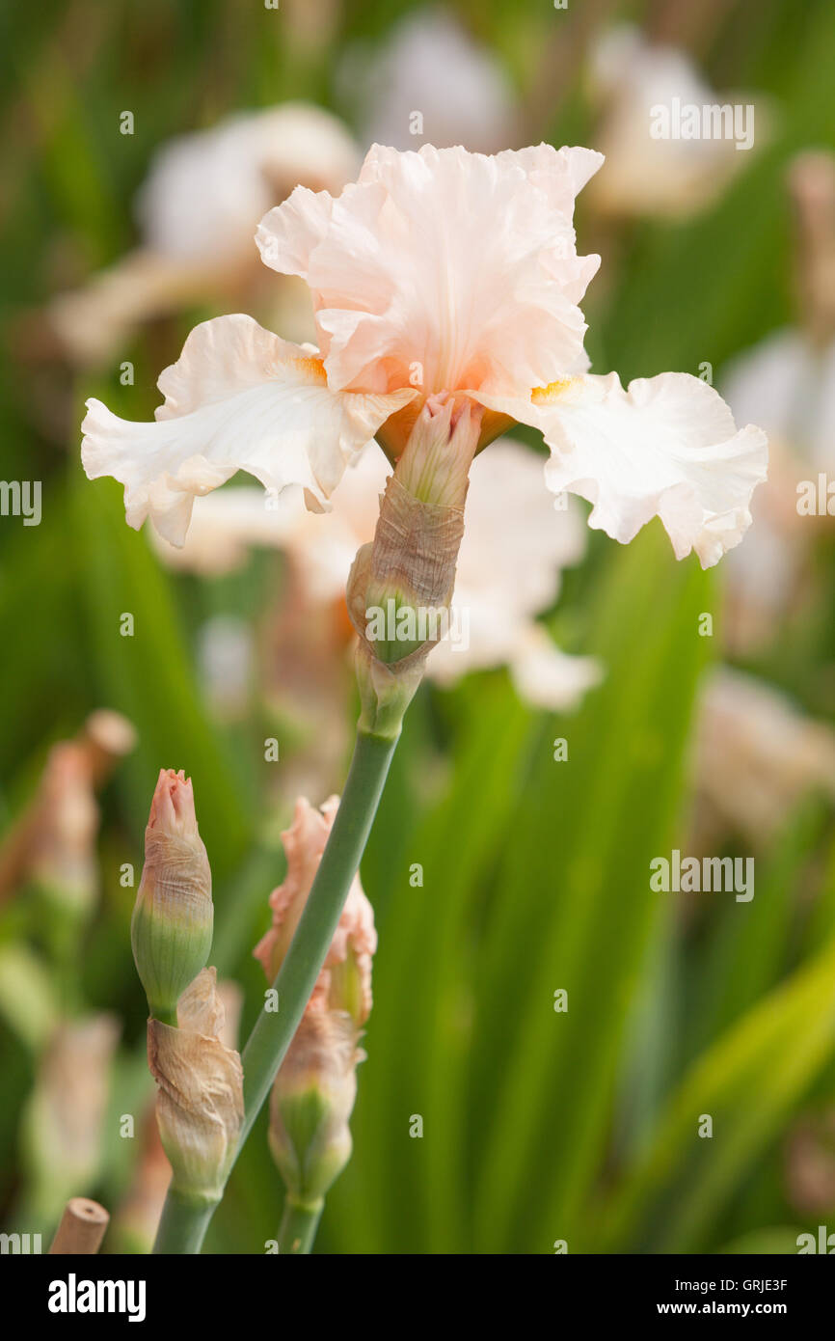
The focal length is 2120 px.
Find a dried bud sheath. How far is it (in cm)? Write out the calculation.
Position in the image: (417, 542)
Edges: (385, 666), (452, 402)
Apparent span = √((452 - 385)² + (666 - 402)²) = 272 px
Physical span ≈ 4.5 cm
Depth = focal length · physical span / apparent span = 2120 · 4.5 / 272 = 35.1 cm
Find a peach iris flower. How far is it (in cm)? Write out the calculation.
Position in the image: (425, 333)
Edges: (93, 402), (763, 435)
Apparent span = √((763 - 93)² + (435 - 402)²) = 671 px
Physical span ≈ 11.7 cm
Depth = focal length · physical span / apparent span = 2120 · 11.7 / 671 = 37.0 cm
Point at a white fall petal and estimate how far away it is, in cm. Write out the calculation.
Position in the image: (232, 426)
Edges: (85, 461), (412, 392)
Apparent span = √((412 - 85)² + (461 - 392)²) = 334 px
Physical span ≈ 5.7 cm
Depth = focal length · physical span / apparent span = 2120 · 5.7 / 334 = 36.2 cm
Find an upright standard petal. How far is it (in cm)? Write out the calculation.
Position in the image: (444, 268)
Edges: (267, 263), (597, 263)
Apparent span = 597 - 267 = 330 px
Physical span ≈ 5.8 cm
Depth = focal length · physical span / apparent span = 2120 · 5.8 / 330 = 37.3 cm
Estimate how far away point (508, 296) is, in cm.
37.2
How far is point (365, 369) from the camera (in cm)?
37.0
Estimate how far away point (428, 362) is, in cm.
37.4
